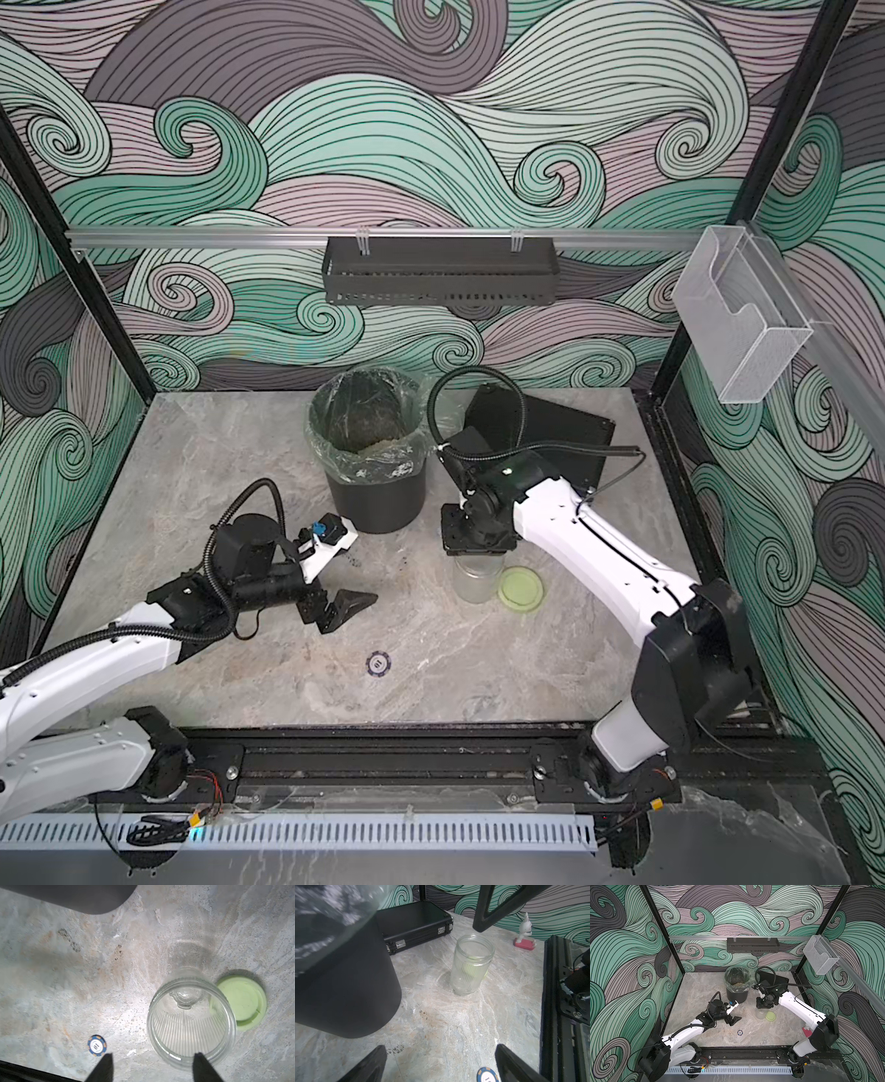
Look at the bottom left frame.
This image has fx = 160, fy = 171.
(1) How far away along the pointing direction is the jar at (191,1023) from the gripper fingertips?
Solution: 138 millimeters
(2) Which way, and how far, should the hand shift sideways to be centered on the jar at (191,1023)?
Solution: right 68 millimeters
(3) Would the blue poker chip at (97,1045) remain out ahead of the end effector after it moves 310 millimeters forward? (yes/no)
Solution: no
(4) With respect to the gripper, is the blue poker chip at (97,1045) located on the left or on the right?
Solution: left
